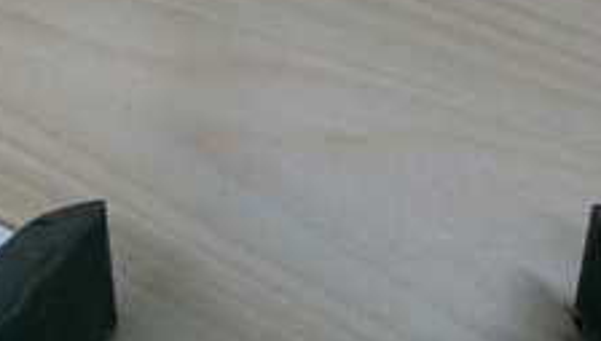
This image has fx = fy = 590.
<question>What is the true 3D distance from the point at (500, 60) to the point at (385, 57)? Reply in plain English.</question>
<answer>Looks like 26mm.</answer>
<question>Is the separation between the point at (275, 307) and the camera under 150mm?</question>
<answer>yes</answer>
<question>Work out whether the point at (385, 267) or the point at (548, 84) is the more distant one. Reply in plain English.</question>
<answer>The point at (548, 84).</answer>
<question>The point at (385, 267) from the point at (275, 307), distance? Reply in plain English.</question>
<answer>22mm</answer>
